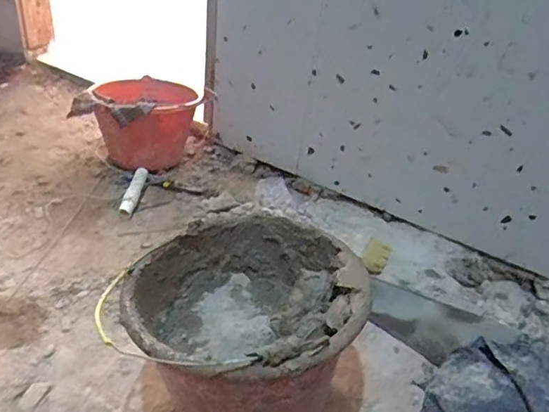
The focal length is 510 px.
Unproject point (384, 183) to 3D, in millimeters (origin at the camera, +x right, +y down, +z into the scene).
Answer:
(223, -46, 1029)

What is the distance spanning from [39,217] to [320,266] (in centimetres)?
60.2

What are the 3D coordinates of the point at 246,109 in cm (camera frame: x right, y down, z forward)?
(-6.4, -22.0, 115.1)

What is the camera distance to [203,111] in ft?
4.22

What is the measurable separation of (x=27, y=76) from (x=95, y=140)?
18.86 inches

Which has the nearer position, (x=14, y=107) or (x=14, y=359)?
(x=14, y=359)

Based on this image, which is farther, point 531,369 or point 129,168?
point 129,168

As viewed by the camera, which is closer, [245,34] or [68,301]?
[68,301]

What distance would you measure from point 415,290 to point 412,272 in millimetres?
46

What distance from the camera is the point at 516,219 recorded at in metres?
0.91

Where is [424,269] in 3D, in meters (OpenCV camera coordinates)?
(0.276, 0.117, 0.935)

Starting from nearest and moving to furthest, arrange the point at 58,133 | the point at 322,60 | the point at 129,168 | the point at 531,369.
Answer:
the point at 531,369 < the point at 322,60 < the point at 129,168 < the point at 58,133

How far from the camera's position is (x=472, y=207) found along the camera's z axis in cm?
94.9

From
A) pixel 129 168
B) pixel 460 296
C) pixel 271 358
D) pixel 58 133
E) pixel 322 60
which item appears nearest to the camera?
pixel 271 358

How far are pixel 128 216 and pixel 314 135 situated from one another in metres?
0.42

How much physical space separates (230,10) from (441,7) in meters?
0.45

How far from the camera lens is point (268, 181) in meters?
1.16

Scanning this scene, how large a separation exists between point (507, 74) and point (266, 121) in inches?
19.85

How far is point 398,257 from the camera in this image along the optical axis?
3.107 feet

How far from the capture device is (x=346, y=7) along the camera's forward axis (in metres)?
0.95

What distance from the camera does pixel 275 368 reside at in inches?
18.63

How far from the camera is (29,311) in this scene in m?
0.78

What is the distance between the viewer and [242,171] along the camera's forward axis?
1.22 meters
